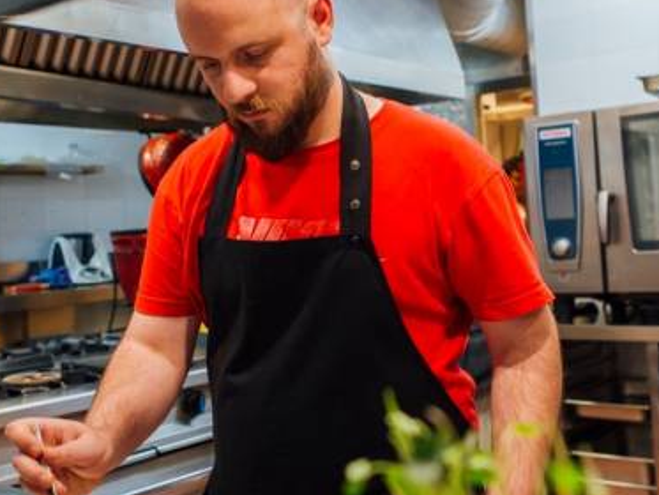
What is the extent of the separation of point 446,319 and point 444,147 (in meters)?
0.27

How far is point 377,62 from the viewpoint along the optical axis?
9.26 ft

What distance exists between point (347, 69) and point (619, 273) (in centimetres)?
143

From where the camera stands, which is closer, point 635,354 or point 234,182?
point 234,182

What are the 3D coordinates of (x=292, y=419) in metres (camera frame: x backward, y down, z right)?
(-1.32, 0.26, -0.06)

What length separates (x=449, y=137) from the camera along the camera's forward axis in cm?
135

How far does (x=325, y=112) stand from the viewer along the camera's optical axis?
1379mm

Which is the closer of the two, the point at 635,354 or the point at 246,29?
the point at 246,29

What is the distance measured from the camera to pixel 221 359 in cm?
143

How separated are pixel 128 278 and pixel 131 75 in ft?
2.21

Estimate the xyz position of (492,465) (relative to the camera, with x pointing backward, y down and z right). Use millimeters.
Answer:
(-365, 90, 68)

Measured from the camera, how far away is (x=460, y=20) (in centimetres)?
367

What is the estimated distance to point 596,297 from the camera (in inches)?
139

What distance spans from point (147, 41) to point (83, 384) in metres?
0.98

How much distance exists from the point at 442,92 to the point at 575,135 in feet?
2.12

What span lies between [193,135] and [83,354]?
2.81 ft

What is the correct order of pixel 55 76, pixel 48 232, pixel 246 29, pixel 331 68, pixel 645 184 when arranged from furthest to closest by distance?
pixel 48 232
pixel 645 184
pixel 55 76
pixel 331 68
pixel 246 29

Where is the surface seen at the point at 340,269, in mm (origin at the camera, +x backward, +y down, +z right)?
(-1320, 33, 16)

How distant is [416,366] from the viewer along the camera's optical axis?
1315 mm

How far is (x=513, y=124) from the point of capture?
5236 millimetres

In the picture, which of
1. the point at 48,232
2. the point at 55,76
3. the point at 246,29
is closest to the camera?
the point at 246,29

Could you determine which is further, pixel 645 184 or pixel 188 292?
pixel 645 184

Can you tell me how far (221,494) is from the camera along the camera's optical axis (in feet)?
4.56
